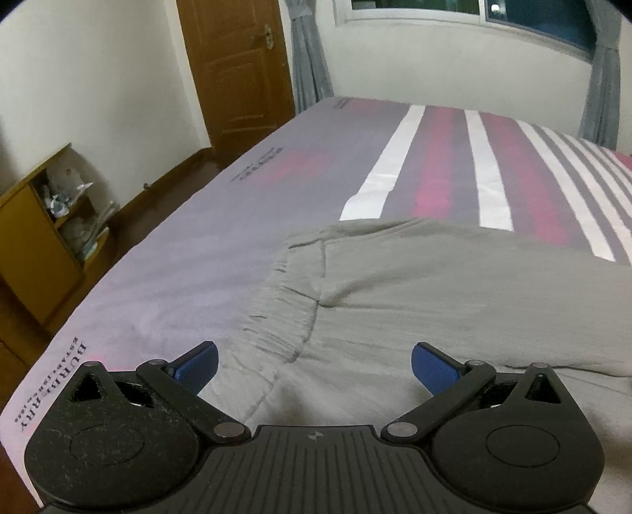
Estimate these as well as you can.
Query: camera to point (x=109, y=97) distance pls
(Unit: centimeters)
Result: 129.5 cm, roughly.
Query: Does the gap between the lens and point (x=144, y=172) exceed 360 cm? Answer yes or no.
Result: No.
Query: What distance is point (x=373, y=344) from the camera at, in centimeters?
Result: Its depth is about 26.7 cm.
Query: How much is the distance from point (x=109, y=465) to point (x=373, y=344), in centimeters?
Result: 24.8 cm or so.
